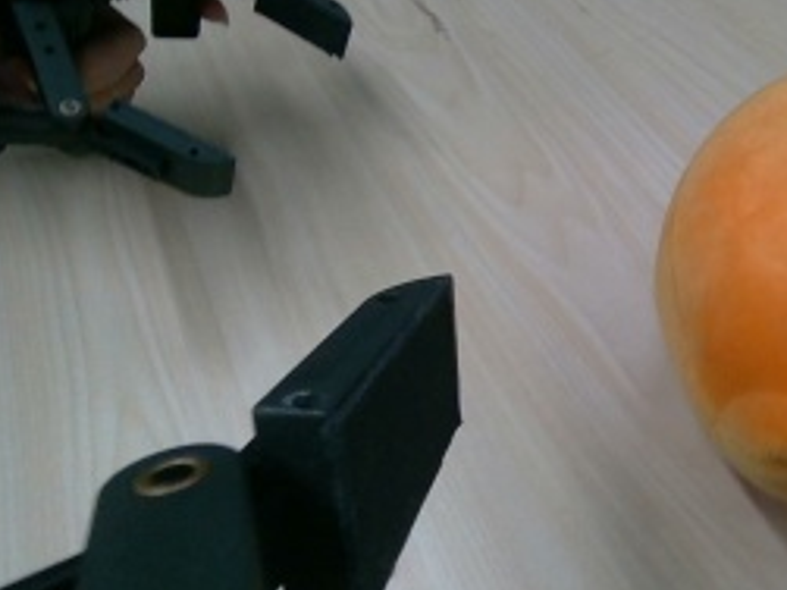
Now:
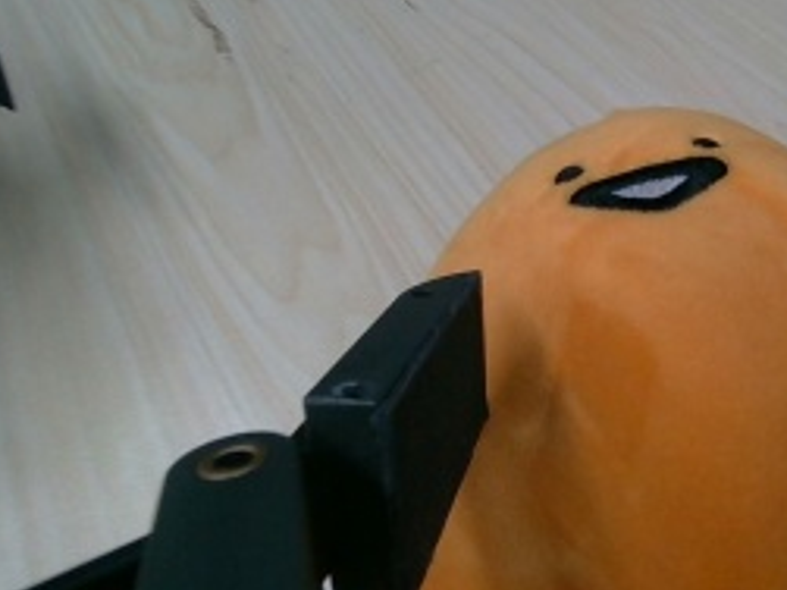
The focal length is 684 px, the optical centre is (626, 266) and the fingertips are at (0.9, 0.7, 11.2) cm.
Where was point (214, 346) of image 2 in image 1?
[467, 230]
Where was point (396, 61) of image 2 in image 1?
[577, 49]
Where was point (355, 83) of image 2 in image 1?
[548, 61]
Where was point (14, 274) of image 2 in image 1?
[314, 179]
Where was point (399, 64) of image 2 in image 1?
[580, 51]
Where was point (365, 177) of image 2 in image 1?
[564, 127]
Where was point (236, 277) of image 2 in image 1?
[477, 188]
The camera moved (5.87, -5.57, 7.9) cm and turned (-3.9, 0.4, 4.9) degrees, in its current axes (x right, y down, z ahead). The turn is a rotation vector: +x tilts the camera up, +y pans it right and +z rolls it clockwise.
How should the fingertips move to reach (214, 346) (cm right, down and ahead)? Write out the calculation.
Same point in image 1: (467, 230)
Lens distortion: small
Without the rotation = (467, 230) rotated by (3.9, -0.4, -4.9) degrees = (457, 197)
Shift in x = 457 - 214 = 243 px
Pixels from centre = 457 - 626 = -169 px
Depth = (focal length * move right - pixels from centre * move ahead) / shift = (684 * 5.87 - (-169) * 7.9) / 243 = (4015.08 - (-1335.1)) / 243 = 5350.18 / 243 = 22.0 cm
Right of the camera = (x - centre x) * depth / focal length = (214 - 626) * 22.0 / 684 = -13.3 cm
Down from the camera = (y - centre y) * depth / focal length = (346 - 266) * 22.0 / 684 = 2.6 cm
Offset = (right, down, depth) - fingertips = (-13.3, 2.6, 22.0) - (0.9, 0.7, 11.2) = (-14.2, 1.9, 10.8) cm
Between the fingers? no
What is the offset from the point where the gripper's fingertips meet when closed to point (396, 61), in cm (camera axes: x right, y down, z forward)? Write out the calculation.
Same point in image 1: (577, 49)
Lens distortion: small
Without the rotation = (577, 49) rotated by (3.9, -0.4, -4.9) degrees = (550, 2)
Shift in x = 550 - 396 = 154 px
Pixels from centre = 550 - 626 = -76 px
Depth = (focal length * move right - pixels from centre * move ahead) / shift = (684 * 5.87 - (-76) * 7.9) / 154 = (4015.08 - (-600.4)) / 154 = 4615.48 / 154 = 30.0 cm
Right of the camera = (x - centre x) * depth / focal length = (396 - 626) * 30.0 / 684 = -10.1 cm
Down from the camera = (y - centre y) * depth / focal length = (61 - 266) * 30.0 / 684 = -9.0 cm
Offset = (right, down, depth) - fingertips = (-10.1, -9.0, 30.0) - (0.9, 0.7, 11.2) = (-11.0, -9.7, 18.8) cm
Between the fingers? no
